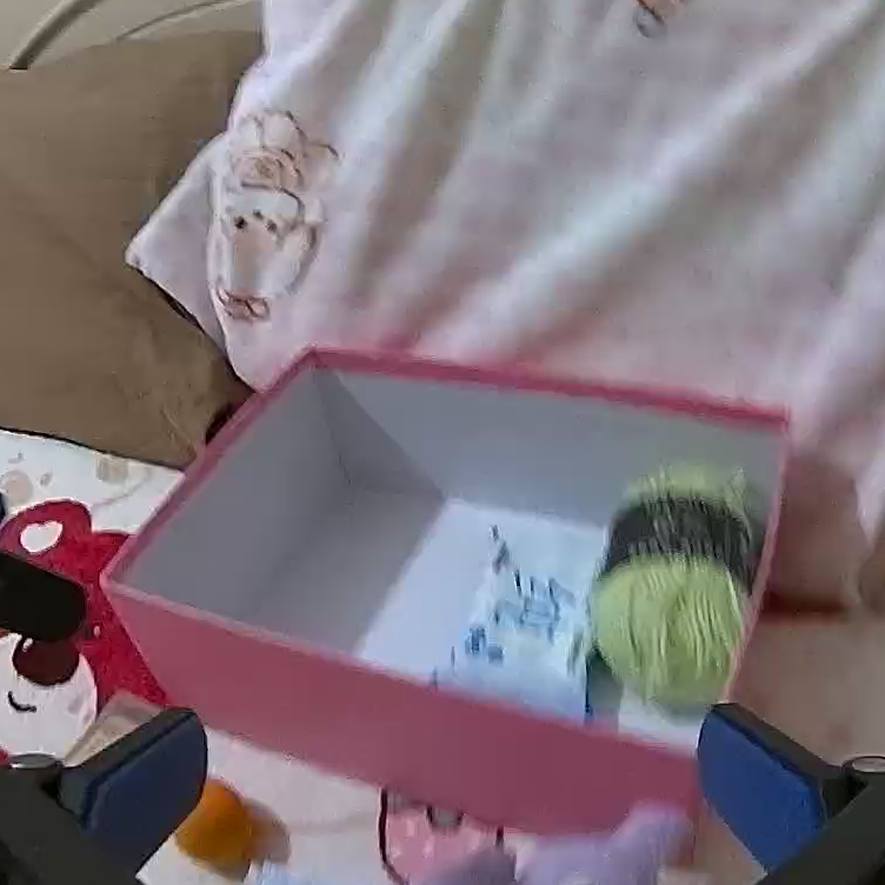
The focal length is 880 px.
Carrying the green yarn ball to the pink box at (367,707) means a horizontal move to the left in the frame.
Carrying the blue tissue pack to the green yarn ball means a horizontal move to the right in the frame.
